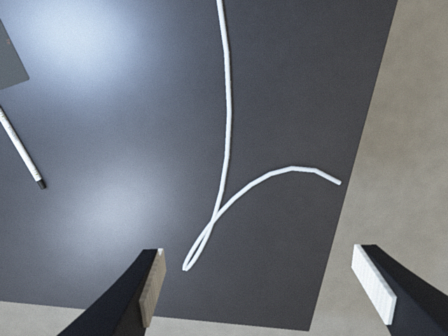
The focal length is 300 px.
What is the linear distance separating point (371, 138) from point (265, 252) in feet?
2.676

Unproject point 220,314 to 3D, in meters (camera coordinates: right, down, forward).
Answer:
(-0.005, 0.250, 0.518)

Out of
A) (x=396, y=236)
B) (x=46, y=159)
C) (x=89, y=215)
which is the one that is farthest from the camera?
(x=396, y=236)

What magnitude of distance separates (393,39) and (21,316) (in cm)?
186.9

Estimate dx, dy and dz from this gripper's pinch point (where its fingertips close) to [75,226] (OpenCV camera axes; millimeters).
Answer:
(-243, 50, 335)

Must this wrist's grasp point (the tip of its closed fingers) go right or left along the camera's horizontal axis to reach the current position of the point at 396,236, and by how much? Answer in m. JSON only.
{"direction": "right", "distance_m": 0.685}

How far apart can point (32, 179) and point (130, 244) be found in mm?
173

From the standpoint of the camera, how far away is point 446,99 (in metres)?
1.055

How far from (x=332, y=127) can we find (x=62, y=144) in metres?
0.377

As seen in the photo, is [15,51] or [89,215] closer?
[15,51]

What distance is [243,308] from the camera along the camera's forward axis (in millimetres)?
514

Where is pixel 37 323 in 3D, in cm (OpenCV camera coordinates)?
(-85.1, 71.0, 138.1)

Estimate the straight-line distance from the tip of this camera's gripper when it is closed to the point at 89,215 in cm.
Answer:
39.7

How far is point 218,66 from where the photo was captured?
391mm

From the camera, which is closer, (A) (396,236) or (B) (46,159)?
(B) (46,159)

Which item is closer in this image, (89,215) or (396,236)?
(89,215)

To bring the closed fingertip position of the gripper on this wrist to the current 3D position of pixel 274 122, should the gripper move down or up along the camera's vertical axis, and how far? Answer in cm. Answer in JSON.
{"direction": "up", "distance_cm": 10.1}

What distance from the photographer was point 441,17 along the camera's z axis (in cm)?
97.4

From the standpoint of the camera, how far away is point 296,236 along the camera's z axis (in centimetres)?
47.0

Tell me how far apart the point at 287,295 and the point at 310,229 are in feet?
0.417

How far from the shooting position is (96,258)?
484mm

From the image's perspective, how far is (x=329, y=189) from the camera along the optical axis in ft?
1.458

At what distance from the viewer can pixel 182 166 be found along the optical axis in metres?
0.434

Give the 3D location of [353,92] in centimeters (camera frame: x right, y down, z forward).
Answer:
(17.2, -10.0, 40.1)

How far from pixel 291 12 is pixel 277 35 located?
31 millimetres

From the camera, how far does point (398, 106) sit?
3.489ft

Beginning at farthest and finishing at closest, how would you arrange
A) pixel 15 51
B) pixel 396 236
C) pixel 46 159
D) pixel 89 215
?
pixel 396 236 → pixel 89 215 → pixel 46 159 → pixel 15 51
